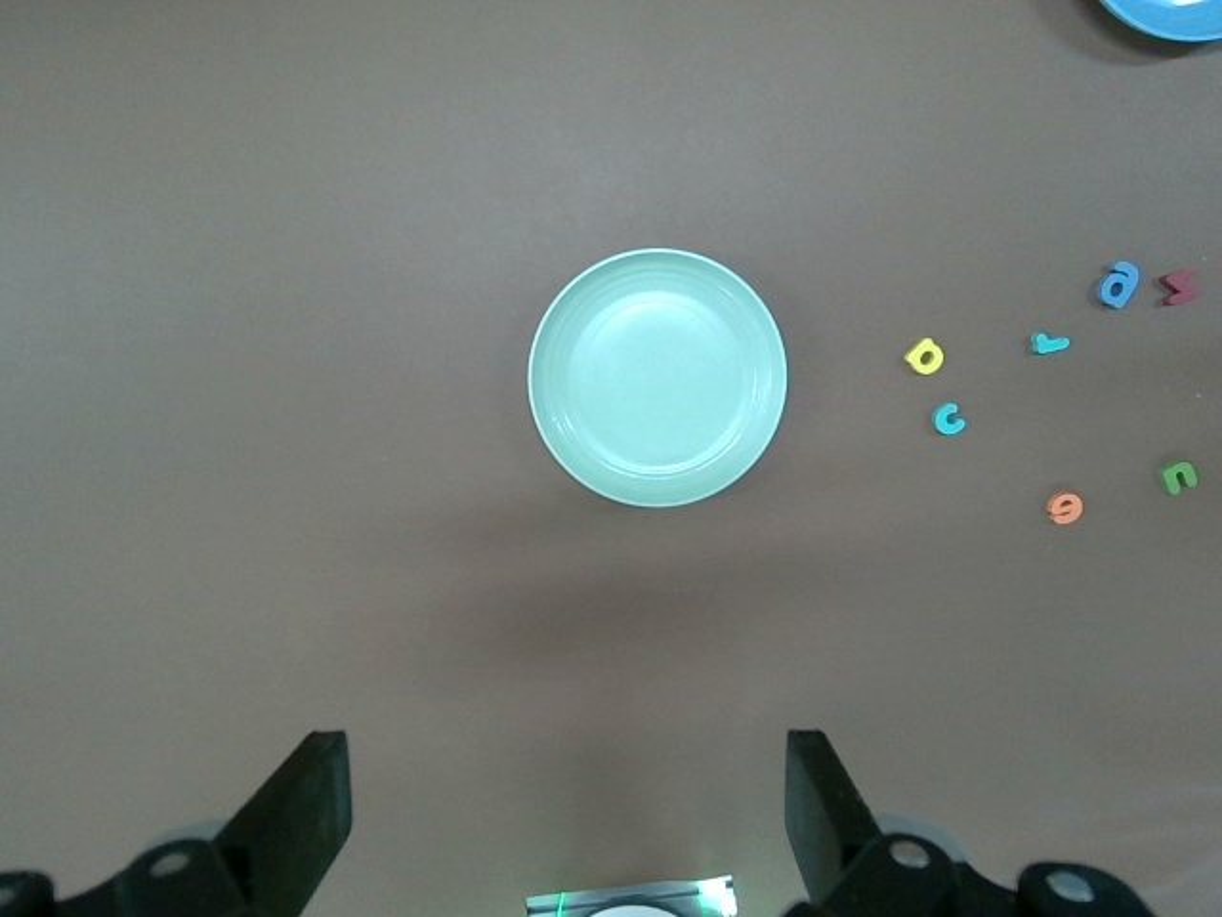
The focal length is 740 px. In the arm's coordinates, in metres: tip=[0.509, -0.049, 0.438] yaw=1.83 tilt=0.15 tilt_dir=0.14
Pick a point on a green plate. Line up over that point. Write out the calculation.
Green plate: at (655, 377)
Going straight down, the gripper lands at: (613, 418)
Gap right in the picture ≈ 0.034 m
Gap up in the picture ≈ 0.032 m
Picture right, in the arm's axes = (cos(yaw), sin(yaw)) = (cos(1.83), sin(1.83)) = (-0.256, 0.967)
Picture up, in the arm's axes = (-sin(yaw), cos(yaw)) = (-0.967, -0.256)
Move = gap right × picture right + gap up × picture up = 0.034 × (-0.256, 0.967) + 0.032 × (-0.967, -0.256) = (-0.040, 0.025) m
New position = tip + move = (0.509, -0.049) + (-0.040, 0.025) = (0.469, -0.024) m
Length of the move = √((-0.040)² + 0.025²) = 0.047 m
Lined up before the move (within 0.02 m)? 0.047 ≥ 0.02, so no
